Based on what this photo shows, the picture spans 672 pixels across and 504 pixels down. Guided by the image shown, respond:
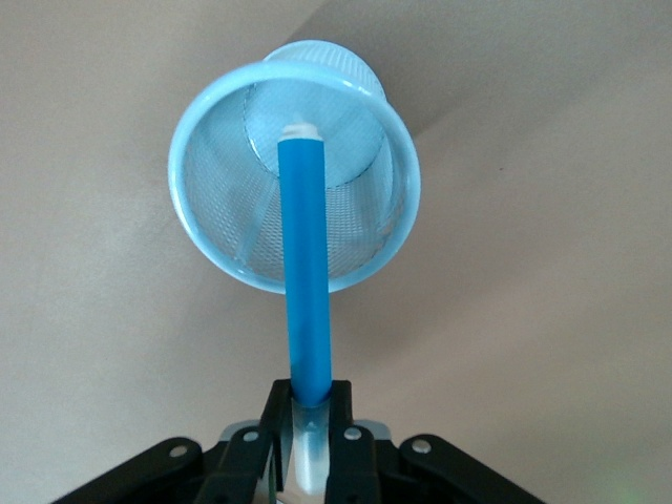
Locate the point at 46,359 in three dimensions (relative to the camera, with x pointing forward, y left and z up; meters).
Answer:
(0.350, 0.254, -0.092)

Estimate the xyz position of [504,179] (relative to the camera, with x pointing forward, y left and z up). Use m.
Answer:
(0.238, -0.098, 0.044)

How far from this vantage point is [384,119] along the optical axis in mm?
130

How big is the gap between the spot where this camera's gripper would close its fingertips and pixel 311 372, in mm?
26

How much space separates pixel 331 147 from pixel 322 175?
0.329 feet

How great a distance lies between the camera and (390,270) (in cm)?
27.8

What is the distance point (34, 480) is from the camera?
0.464 meters

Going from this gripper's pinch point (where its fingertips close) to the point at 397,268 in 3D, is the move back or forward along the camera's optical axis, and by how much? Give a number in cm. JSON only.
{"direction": "forward", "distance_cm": 11.2}

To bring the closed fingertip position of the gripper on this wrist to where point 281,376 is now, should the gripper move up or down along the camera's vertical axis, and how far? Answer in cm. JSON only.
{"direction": "down", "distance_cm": 4.4}

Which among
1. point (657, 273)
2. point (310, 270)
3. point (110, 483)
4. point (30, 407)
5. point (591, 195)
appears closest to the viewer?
point (110, 483)

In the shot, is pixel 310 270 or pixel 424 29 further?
pixel 424 29

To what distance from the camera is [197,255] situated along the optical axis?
0.921 ft

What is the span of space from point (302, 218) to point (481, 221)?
0.157m

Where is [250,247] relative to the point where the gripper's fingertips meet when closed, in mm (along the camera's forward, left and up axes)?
(18, 29, 63)

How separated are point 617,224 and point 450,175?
110 mm

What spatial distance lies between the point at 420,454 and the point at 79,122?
25.1 centimetres

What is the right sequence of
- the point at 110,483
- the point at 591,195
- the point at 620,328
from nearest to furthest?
the point at 110,483 → the point at 591,195 → the point at 620,328

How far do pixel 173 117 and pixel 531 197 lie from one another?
8.46 inches

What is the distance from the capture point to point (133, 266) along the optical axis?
289mm

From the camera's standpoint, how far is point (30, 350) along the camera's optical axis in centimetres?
34.4

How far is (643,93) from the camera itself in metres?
0.208

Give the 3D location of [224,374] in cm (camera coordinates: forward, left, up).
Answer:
(34.6, 9.7, -10.3)

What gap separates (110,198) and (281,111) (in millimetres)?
129

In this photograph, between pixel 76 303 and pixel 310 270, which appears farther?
pixel 76 303

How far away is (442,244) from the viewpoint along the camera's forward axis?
0.264 metres

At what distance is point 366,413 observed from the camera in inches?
14.27

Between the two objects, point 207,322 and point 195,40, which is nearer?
point 195,40
